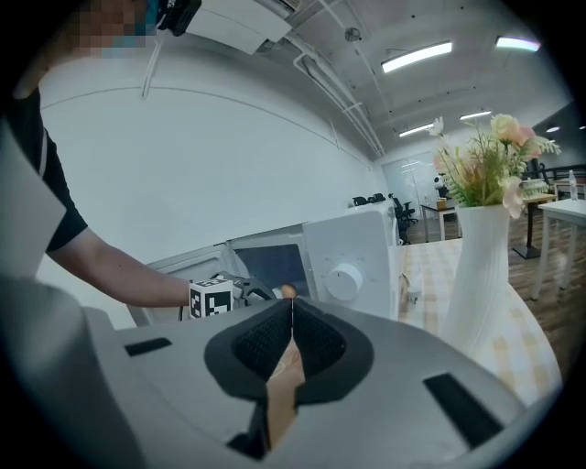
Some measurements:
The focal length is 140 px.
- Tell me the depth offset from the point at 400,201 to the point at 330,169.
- About -2.39 m.
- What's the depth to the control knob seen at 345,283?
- About 0.14 m.
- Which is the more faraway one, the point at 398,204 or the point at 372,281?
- The point at 398,204.
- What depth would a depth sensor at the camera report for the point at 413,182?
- About 3.62 m.
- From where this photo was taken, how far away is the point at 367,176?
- About 3.34 m.
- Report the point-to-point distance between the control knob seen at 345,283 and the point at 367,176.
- About 4.10 m.
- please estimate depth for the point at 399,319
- About 0.23 m.
